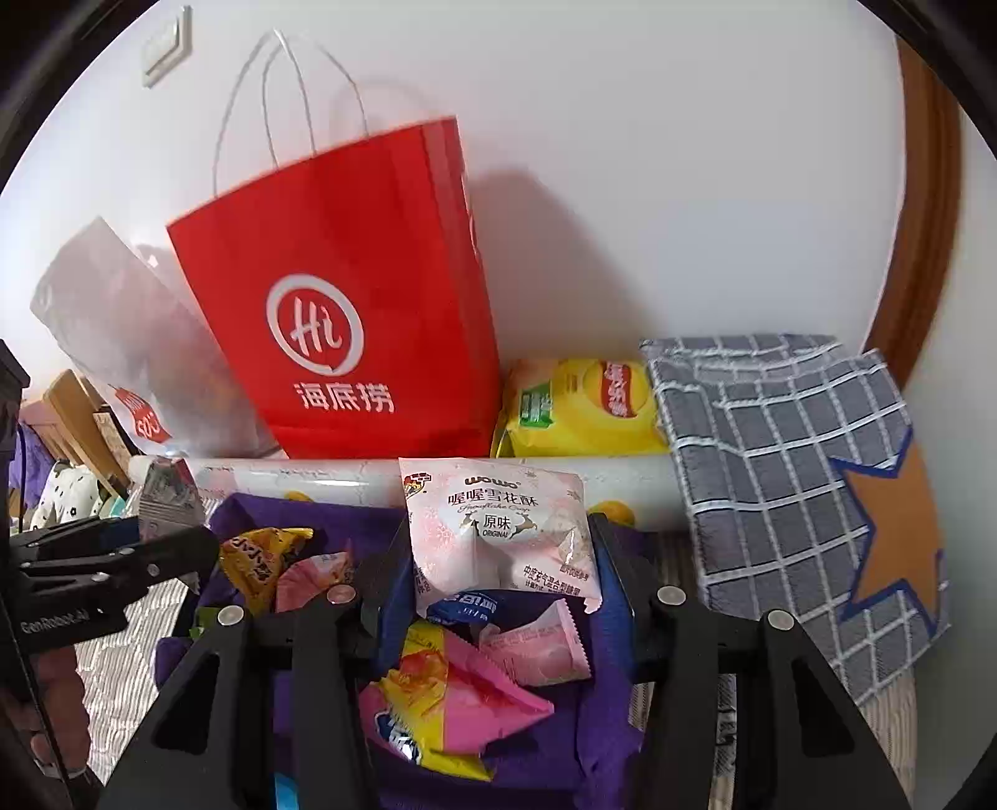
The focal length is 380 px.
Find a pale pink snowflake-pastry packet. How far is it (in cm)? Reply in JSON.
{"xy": [486, 524], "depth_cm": 9.7}
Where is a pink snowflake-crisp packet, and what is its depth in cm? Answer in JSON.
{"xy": [538, 653], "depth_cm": 19.7}
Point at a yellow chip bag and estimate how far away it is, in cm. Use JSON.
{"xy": [254, 558], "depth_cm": 22.6}
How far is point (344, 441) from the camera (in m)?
0.321
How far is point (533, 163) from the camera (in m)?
0.257
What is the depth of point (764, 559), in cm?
19.3
